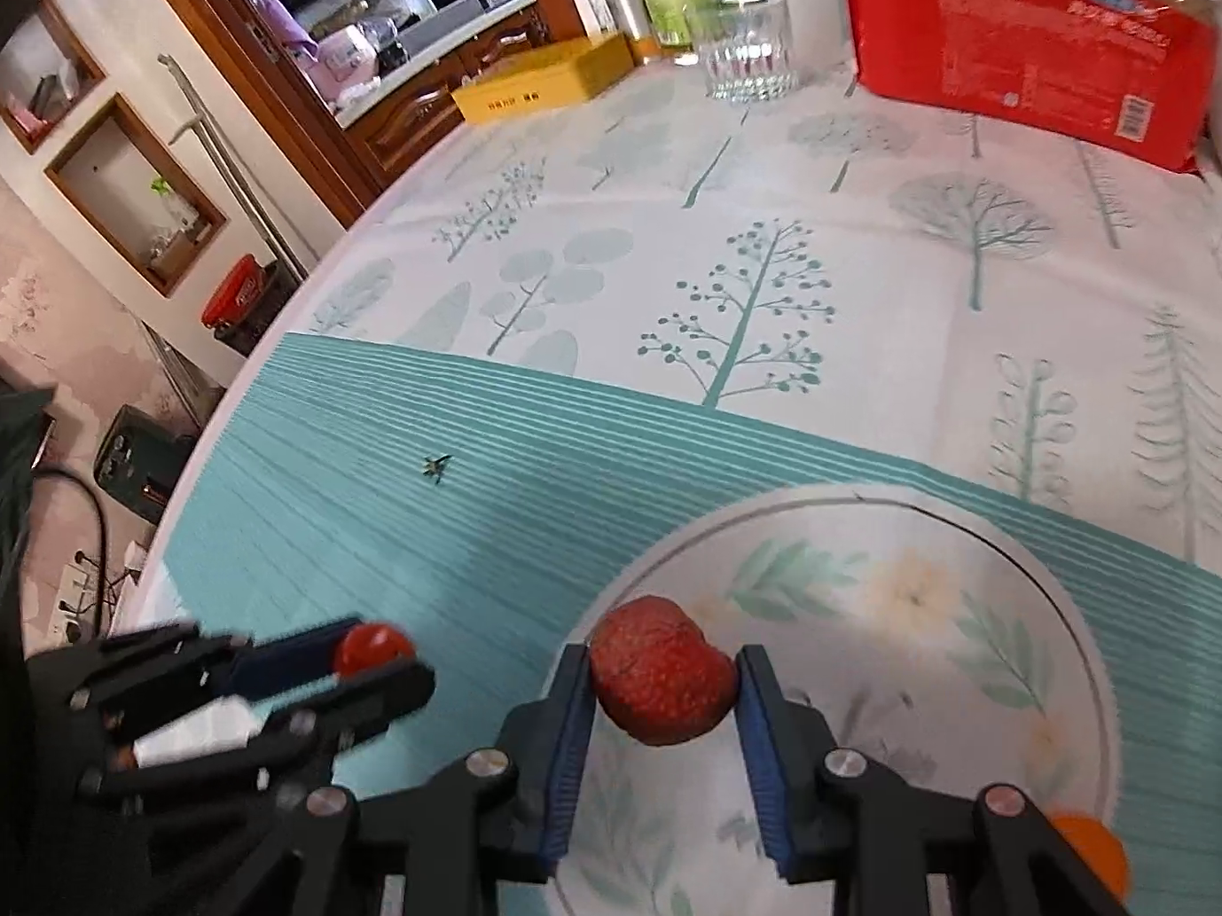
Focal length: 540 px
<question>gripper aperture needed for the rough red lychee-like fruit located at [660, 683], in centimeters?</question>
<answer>3.3</answer>
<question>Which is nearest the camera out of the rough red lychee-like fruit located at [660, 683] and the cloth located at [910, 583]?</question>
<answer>rough red lychee-like fruit</answer>
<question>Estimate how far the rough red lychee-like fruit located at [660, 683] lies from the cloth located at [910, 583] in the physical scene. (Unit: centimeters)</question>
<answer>10.3</answer>
